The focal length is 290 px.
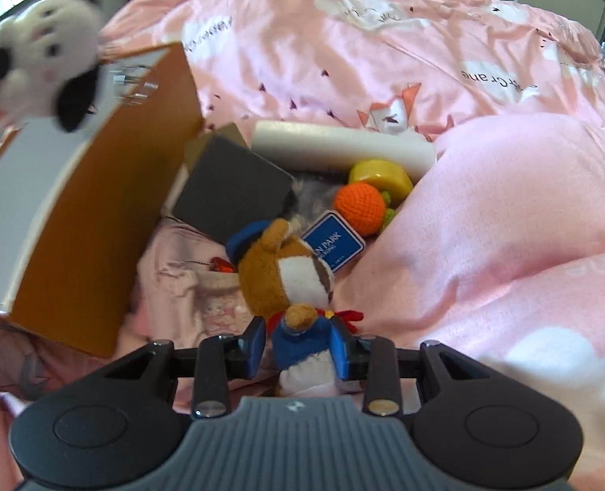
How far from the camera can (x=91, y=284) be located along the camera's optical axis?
0.174m

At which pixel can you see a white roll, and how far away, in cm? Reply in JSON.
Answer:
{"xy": [342, 146], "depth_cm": 24.0}

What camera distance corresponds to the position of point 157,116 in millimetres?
231

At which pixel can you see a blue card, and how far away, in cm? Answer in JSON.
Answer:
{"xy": [332, 246], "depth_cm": 19.6}

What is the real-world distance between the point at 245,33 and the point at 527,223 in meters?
0.449

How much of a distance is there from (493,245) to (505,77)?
41.8cm

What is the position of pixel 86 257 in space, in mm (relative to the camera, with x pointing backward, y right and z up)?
(-168, -154, -7)

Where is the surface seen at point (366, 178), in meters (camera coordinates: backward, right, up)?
(-0.229, 0.051, 0.054)

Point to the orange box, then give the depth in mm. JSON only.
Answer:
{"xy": [85, 232], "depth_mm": 166}

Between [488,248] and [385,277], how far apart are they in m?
0.074

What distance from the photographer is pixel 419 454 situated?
0.039 meters

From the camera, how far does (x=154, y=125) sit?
0.231 metres

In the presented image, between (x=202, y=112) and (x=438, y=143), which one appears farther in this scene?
(x=202, y=112)

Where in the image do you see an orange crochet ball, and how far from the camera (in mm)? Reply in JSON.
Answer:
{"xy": [360, 206], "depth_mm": 216}

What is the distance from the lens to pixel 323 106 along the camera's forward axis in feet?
1.072

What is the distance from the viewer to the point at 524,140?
16.5cm

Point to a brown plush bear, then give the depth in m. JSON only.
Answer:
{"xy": [286, 276], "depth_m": 0.162}

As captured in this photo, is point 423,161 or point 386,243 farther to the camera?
point 423,161

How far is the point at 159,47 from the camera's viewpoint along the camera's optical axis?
0.237 m

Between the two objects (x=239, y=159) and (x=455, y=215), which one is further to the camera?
(x=239, y=159)

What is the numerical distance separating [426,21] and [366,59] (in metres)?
0.258

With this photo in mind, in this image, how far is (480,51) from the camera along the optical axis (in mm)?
388

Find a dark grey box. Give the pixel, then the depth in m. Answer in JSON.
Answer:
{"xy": [232, 189], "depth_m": 0.211}
